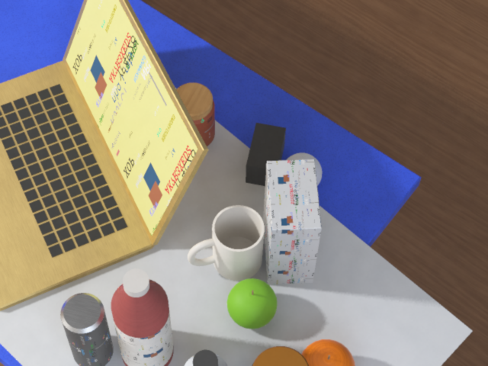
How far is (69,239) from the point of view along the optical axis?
1532 mm

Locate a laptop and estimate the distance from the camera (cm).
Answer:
[90,155], 159.7 cm

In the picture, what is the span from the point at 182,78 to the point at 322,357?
51.1 cm

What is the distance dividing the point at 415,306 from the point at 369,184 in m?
0.198

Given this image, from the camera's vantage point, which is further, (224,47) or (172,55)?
(224,47)

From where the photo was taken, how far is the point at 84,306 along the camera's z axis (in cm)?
135.2

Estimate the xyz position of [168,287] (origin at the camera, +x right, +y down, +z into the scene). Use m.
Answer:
(-0.103, 0.141, 1.513)

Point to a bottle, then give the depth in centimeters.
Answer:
[142, 321], 130.9 centimeters

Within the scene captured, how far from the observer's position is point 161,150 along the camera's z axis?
1.468 m

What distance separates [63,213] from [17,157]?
0.117m

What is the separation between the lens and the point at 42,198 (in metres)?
1.562

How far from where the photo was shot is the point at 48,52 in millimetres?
1704

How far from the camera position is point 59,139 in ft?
5.287

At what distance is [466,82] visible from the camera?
8.821ft

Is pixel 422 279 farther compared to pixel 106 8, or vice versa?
pixel 422 279

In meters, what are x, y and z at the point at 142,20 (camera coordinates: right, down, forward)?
(-0.157, -0.252, 1.737)

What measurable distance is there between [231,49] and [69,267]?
1309mm

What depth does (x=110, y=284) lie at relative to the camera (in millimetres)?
1513

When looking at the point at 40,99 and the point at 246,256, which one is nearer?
the point at 246,256
